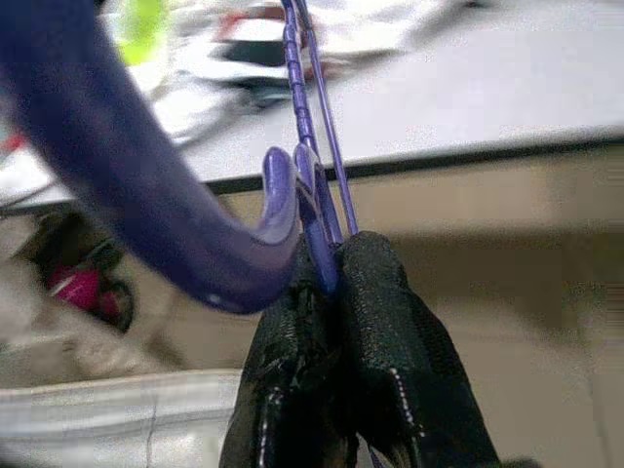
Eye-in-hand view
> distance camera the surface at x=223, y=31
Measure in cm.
35.4 cm.
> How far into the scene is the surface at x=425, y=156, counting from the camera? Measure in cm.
Close to 28.0 cm.
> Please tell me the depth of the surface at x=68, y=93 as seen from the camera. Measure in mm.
It's 44 mm away.
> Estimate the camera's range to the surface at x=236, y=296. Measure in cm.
Depth: 6.1 cm.
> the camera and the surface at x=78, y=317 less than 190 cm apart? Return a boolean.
True
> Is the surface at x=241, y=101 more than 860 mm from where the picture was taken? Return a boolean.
False
